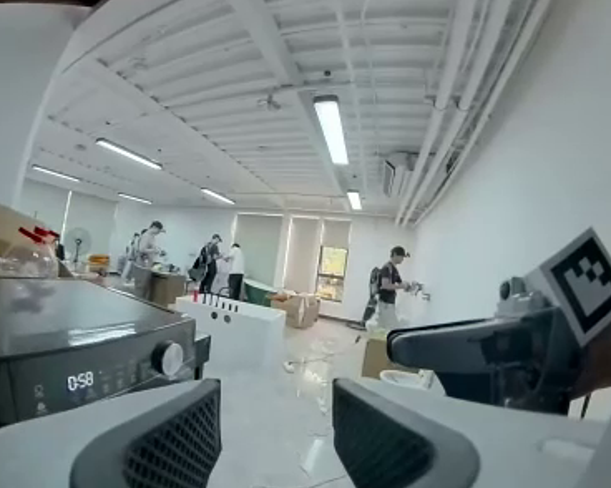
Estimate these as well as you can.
What's the camera depth reading for the dial at [171, 357]?
A. 161 centimetres
B. 42 centimetres
C. 82 centimetres
B
What's the straight distance from the dial at [171, 357] over to point [316, 447]?
A. 383 centimetres
B. 169 centimetres
C. 255 centimetres
B
Check whether the distance from the camera to point [160, 120] exceeds 450 centimetres.
A. Yes
B. No
B
